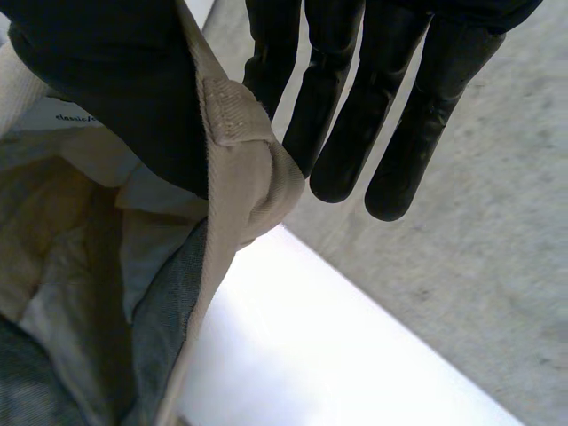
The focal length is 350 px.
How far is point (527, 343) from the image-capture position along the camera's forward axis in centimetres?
56.5

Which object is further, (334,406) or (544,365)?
(544,365)

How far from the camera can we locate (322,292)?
2.002 feet

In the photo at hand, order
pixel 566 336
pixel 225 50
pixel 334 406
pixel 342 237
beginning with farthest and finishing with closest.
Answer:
1. pixel 225 50
2. pixel 342 237
3. pixel 566 336
4. pixel 334 406

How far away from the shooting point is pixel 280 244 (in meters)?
0.695

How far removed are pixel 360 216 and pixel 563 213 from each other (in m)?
0.323

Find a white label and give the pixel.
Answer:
[75, 116]

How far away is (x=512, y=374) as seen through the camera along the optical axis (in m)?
0.578

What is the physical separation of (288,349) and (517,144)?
0.484 metres

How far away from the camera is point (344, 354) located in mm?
485

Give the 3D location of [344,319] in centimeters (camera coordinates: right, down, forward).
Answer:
(10.4, 17.8, 56.6)

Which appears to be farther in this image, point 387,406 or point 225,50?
point 225,50

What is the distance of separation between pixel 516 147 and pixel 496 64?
14.2 cm

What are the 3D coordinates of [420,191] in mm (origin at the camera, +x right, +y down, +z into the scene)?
(257, -35, 643)

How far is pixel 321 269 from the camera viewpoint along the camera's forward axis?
69.3cm

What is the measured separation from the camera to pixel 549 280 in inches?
21.53

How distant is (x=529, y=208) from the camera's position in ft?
1.826

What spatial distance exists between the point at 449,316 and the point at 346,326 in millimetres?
212
